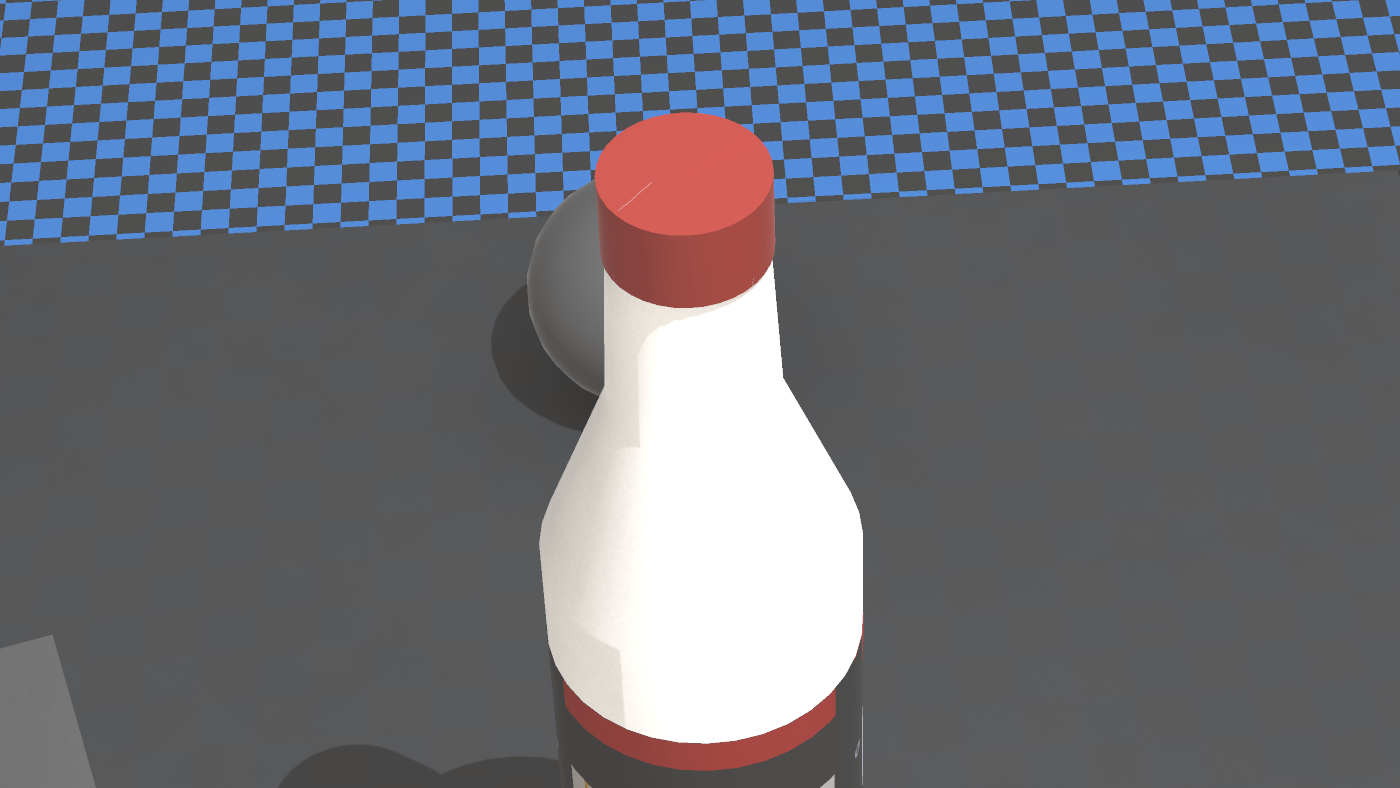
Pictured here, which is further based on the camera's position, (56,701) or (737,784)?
(737,784)

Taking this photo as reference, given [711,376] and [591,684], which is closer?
[711,376]

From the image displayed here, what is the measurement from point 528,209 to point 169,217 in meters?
0.193

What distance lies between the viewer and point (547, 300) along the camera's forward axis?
2.905ft

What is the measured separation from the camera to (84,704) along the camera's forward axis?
2.808 ft

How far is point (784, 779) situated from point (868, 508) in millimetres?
185

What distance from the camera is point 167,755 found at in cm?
84.5

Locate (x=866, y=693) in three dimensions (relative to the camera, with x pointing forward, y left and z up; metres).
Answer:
(0.851, -0.037, -0.067)

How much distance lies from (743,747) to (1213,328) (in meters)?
0.268

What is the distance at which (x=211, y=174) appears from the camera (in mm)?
2058

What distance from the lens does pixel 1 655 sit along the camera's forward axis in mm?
503

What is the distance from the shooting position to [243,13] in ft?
7.051

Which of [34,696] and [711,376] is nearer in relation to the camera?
[34,696]

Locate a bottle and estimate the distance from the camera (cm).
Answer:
[699, 501], 66.6 cm

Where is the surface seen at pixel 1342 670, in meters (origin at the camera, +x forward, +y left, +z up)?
(0.852, -0.145, -0.062)

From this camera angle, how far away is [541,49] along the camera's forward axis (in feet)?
6.956

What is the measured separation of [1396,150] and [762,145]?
1.455m

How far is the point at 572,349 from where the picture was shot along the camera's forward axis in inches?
34.84
